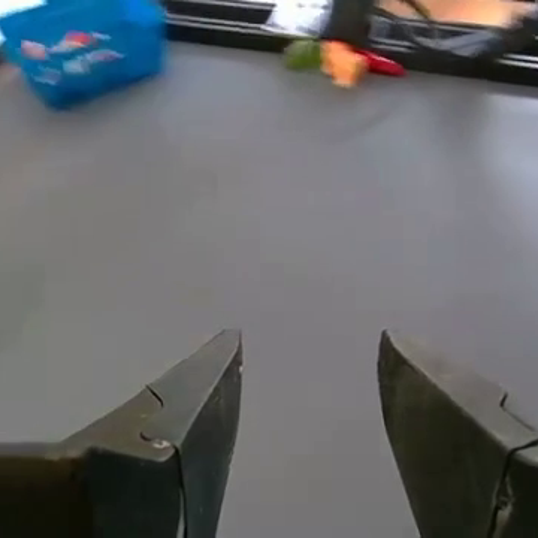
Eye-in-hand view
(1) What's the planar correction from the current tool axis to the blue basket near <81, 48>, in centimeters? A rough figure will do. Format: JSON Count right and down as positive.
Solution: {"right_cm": -18, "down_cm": -10}
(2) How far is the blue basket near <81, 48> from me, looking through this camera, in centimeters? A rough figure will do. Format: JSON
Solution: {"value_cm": 45}
